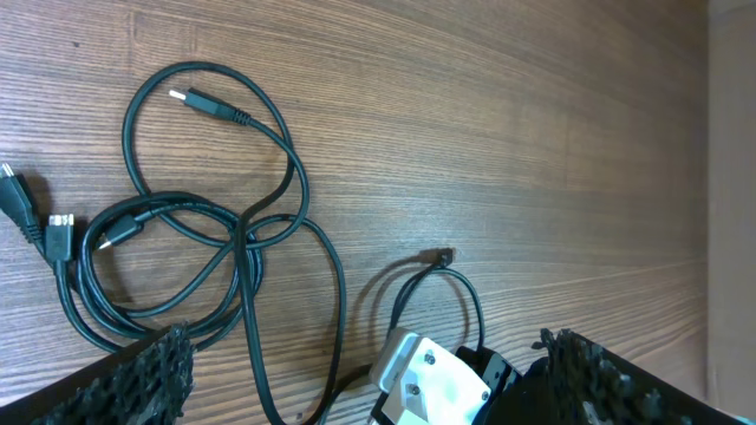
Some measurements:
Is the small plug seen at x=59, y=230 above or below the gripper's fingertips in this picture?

above

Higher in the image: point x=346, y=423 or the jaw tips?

the jaw tips

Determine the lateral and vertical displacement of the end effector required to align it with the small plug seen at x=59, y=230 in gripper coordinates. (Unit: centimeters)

left by 17.9, down by 3.0

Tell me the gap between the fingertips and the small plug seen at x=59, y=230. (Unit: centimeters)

21.6

